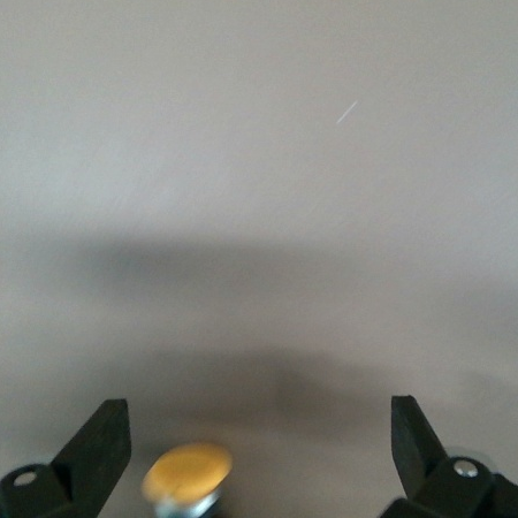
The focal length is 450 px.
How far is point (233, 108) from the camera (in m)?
0.233
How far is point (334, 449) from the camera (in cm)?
22.3
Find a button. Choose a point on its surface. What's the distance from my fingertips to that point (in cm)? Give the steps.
Where the fingertips would meet: at (261, 405), depth ≈ 16.4 cm
Button: at (185, 474), depth ≈ 21.5 cm
Forward = object depth - fingertip depth = 21.5 - 16.4 = 5.1 cm
Right of the fingertips ≈ -4.0 cm
Down from the fingertips ≈ 5.3 cm
Distance = √(forward² + right² + down²) = √(5.1² + (-4.0)² + 5.3²) = 8.4 cm
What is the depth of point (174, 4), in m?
0.240
